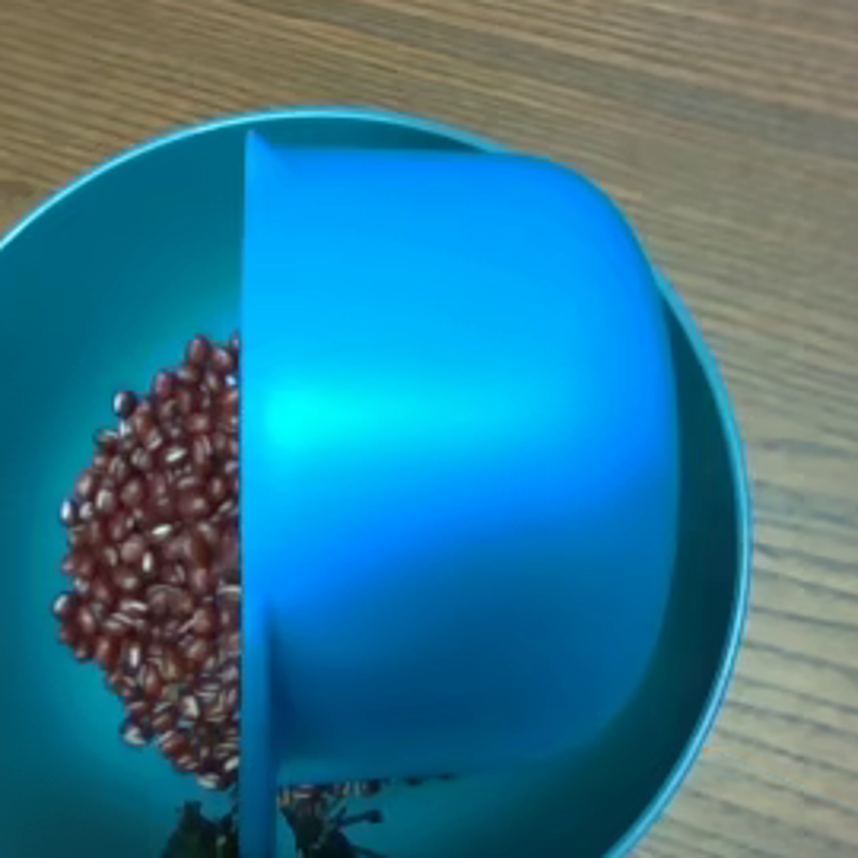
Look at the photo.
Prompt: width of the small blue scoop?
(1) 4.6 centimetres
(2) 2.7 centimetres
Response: (1) 4.6 centimetres

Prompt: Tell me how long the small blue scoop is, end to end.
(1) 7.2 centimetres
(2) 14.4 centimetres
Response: (1) 7.2 centimetres

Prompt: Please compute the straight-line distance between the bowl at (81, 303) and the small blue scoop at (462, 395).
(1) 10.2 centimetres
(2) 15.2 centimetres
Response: (2) 15.2 centimetres

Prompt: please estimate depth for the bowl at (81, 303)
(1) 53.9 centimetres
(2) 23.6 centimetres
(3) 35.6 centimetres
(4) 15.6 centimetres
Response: (2) 23.6 centimetres

